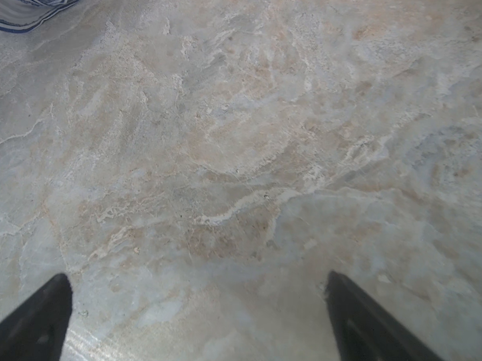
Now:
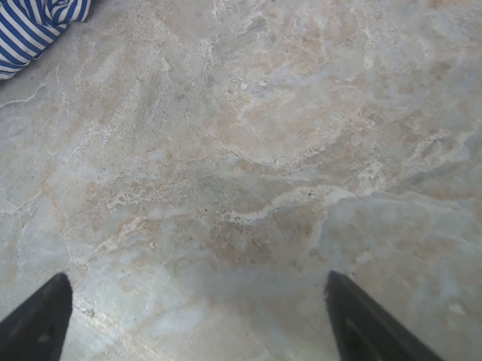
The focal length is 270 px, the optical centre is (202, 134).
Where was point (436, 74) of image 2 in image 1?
[361, 91]
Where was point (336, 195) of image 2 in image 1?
[286, 195]
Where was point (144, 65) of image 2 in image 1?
[126, 98]
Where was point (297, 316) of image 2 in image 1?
[258, 298]
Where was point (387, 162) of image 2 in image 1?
[325, 164]
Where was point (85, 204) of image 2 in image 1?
[78, 220]
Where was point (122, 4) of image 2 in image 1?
[106, 48]
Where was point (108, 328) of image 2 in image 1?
[101, 324]
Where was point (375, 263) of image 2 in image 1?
[319, 248]
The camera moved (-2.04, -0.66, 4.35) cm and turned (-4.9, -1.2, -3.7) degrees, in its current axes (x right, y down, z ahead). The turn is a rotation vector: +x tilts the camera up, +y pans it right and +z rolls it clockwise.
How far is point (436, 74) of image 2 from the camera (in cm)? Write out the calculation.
Match in image 1: (361, 91)
Lens distortion: small
Corrected for the turn = (361, 91) rotated by (4.9, 1.2, 3.7) degrees = (375, 77)
Disparity in x = 375 − 436 = -61 px
Pixels from centre = 375 − 202 = 173 px
Depth = (focal length × move right − pixels from centre × move ahead) ÷ disparity = (270 × (-2.04) − 173 × 4.35) ÷ (-61) = (-550.8 − 752.55) ÷ (-61) = -1303.35 ÷ (-61) = 21.4 cm
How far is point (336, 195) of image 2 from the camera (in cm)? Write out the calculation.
Match in image 1: (286, 195)
Lens distortion: small
Corrected for the turn = (286, 195) rotated by (4.9, 1.2, 3.7) degrees = (287, 177)
Disparity in x = 287 − 336 = -49 px
Pixels from centre = 287 − 202 = 85 px
Depth = (focal length × move right − pixels from centre × move ahead) ÷ disparity = (270 × (-2.04) − 85 × 4.35) ÷ (-49) = (-550.8 − 369.75) ÷ (-49) = -920.55 ÷ (-49) = 18.8 cm
